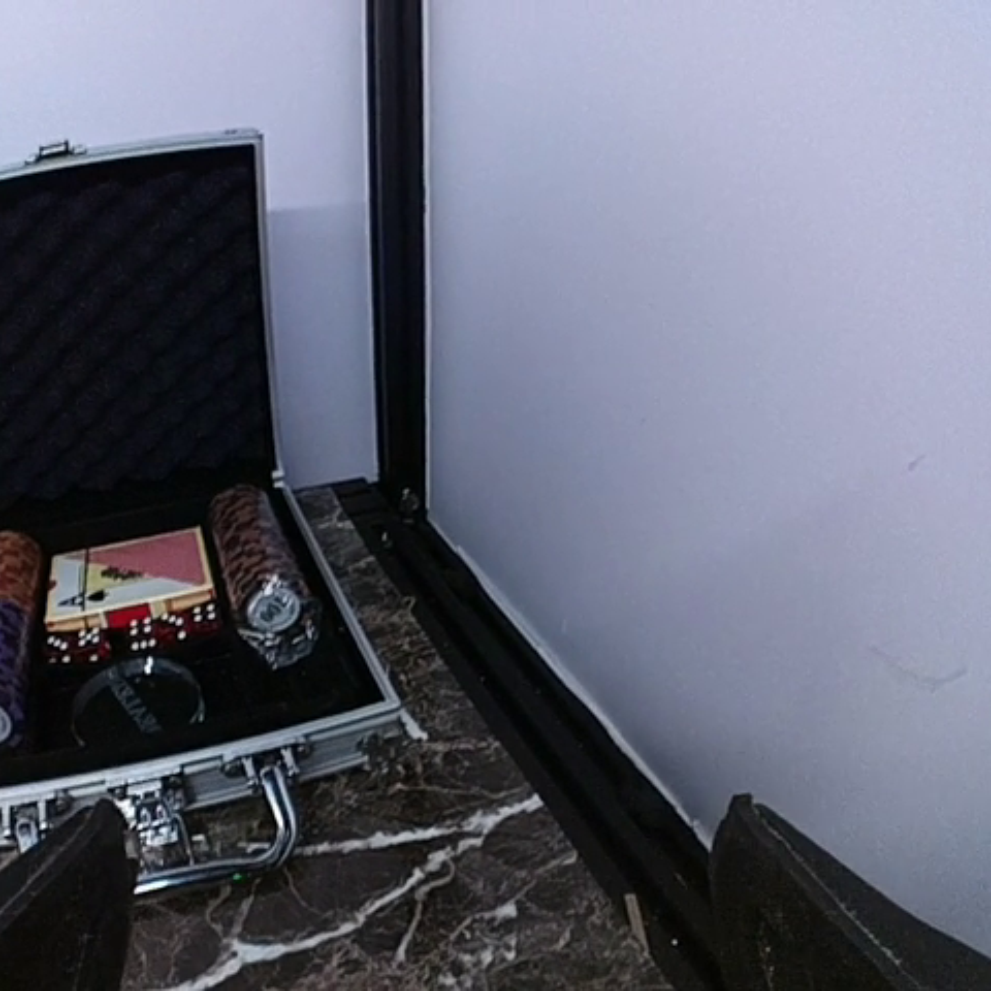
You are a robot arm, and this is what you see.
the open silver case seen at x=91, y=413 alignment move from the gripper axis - 17.9 centimetres left and 2.4 centimetres down
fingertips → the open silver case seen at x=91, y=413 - 32.8 centimetres
